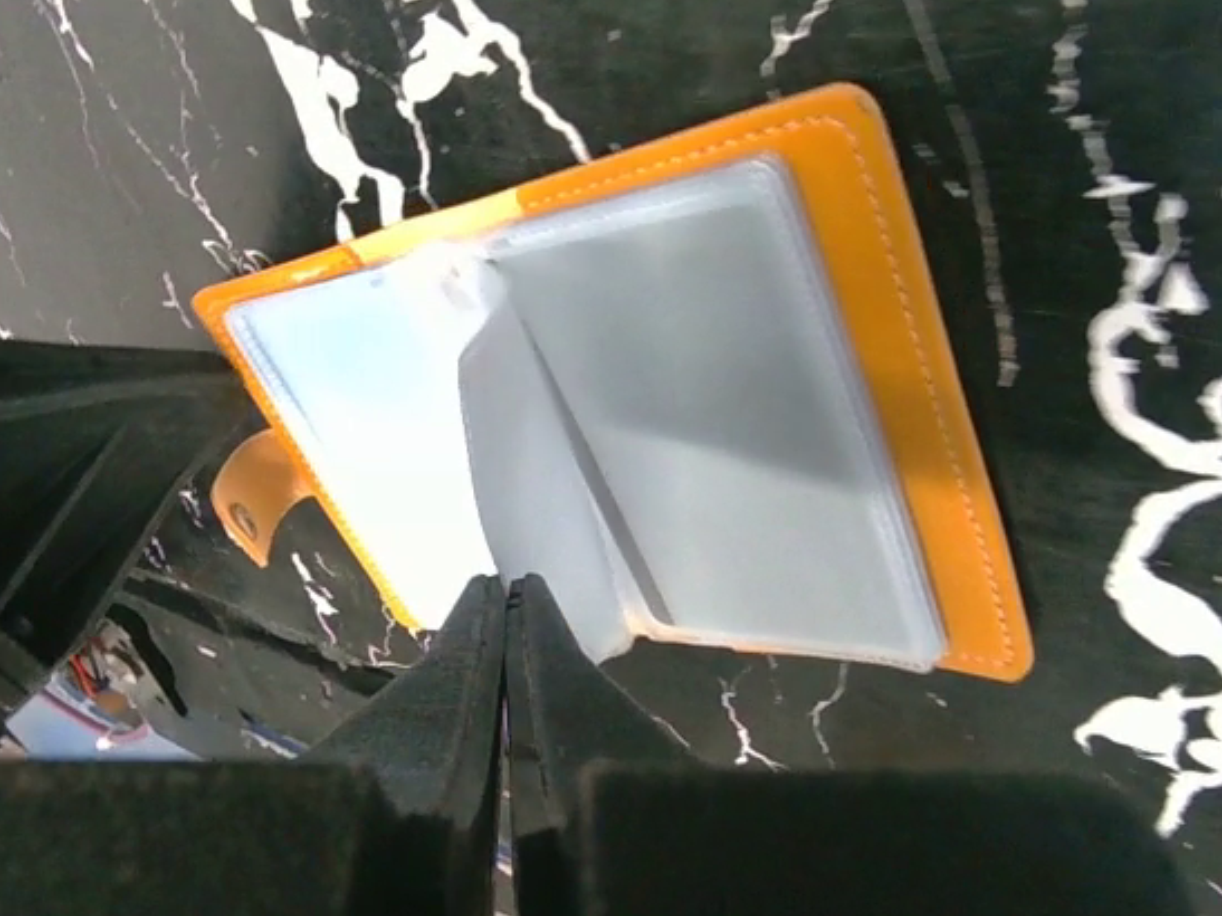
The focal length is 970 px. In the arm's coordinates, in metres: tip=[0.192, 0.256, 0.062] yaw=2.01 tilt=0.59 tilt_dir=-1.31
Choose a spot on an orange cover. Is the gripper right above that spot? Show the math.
Orange cover: at (814, 128)
Going straight down, the gripper lands at: (631, 438)
Offset right in the image ≈ 0.019 m
Offset up in the image ≈ 0.062 m
Image right, in the arm's axes = (cos(yaw), sin(yaw)) = (cos(2.01), sin(2.01)) = (-0.425, 0.905)
Image up, in the arm's axes = (-sin(yaw), cos(yaw)) = (-0.905, -0.425)
Move = offset right × image right + offset up × image up = 0.019 × (-0.425, 0.905) + 0.062 × (-0.905, -0.425) = (-0.064, -0.009) m
Goal = tip + move = (0.192, 0.256) + (-0.064, -0.009) = (0.128, 0.247) m
Length of the move = √((-0.064)² + (-0.009)²) = 0.065 m
Lined up (within 0.02 m)? 0.065 ≥ 0.02, so no
